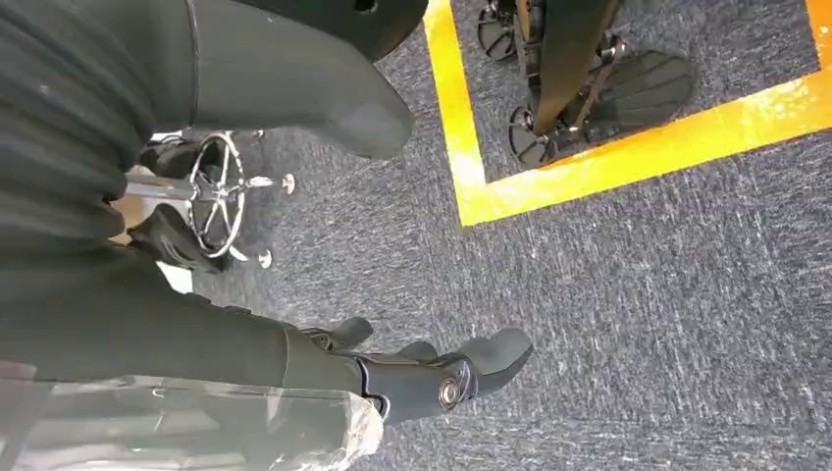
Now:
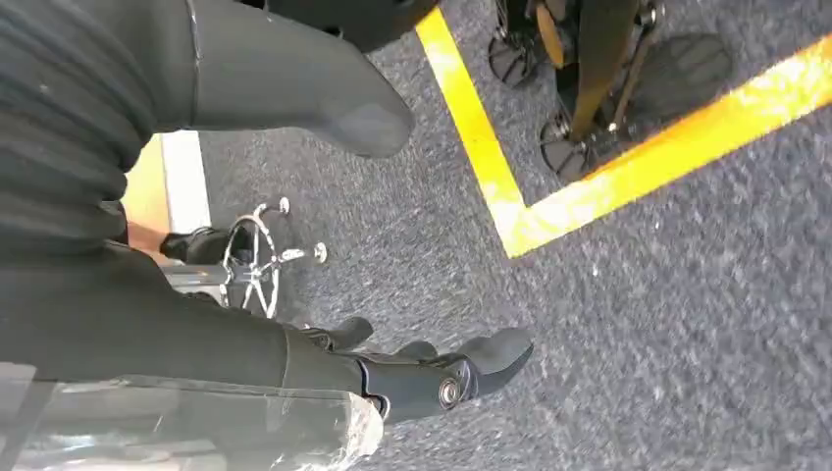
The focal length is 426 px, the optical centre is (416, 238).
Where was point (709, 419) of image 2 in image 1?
[597, 394]
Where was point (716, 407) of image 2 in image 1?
[604, 386]
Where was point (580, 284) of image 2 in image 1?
[519, 262]
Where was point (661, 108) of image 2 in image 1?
[622, 118]
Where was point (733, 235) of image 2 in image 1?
[653, 248]
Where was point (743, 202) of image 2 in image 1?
[668, 220]
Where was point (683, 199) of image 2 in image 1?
[621, 206]
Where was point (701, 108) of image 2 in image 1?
[655, 126]
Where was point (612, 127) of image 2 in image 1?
[573, 128]
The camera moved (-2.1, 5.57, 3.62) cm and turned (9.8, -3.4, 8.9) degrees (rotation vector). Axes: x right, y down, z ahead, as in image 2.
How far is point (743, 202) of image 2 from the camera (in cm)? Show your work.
Match in image 1: (668, 220)
Lens distortion: small
With the camera's turn undone = (668, 220) rotated by (-9.8, 3.4, -8.9) degrees = (703, 251)
Shift in y = 251 - 202 = 49 px
Pixels from centre = 251 - 238 = 13 px
Depth = (focal length * move down - pixels from centre * move ahead) / shift = (426 * 5.57 - 13 * 3.62) / 49 = (2372.82 - 47.06) / 49 = 2325.76 / 49 = 47.5 cm
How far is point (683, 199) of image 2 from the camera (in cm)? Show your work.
Match in image 1: (621, 206)
Lens distortion: small
With the camera's turn undone = (621, 206) rotated by (-9.8, 3.4, -8.9) degrees = (650, 245)
Shift in y = 245 - 199 = 46 px
Pixels from centre = 245 - 238 = 7 px
Depth = (focal length * move down - pixels from centre * move ahead) / shift = (426 * 5.57 - 7 * 3.62) / 46 = (2372.82 - 25.34) / 46 = 2347.48 / 46 = 51.0 cm
